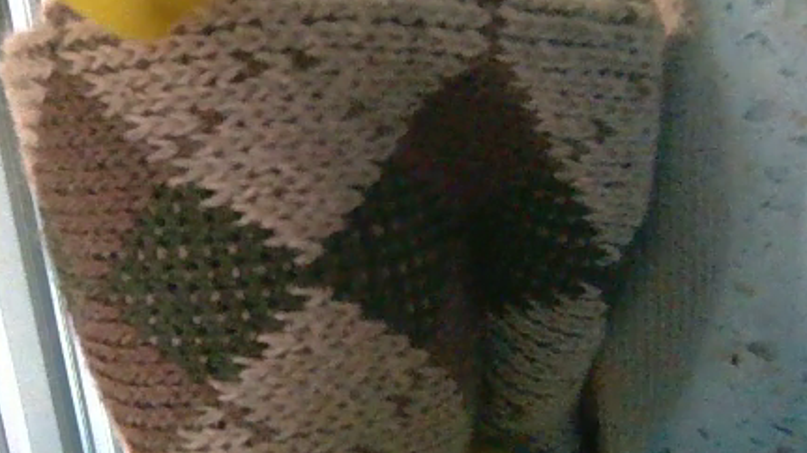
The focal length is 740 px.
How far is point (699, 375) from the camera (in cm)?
8.6
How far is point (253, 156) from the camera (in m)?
0.053
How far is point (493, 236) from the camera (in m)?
0.066
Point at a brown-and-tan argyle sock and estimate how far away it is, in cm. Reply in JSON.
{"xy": [343, 208], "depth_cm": 5.4}
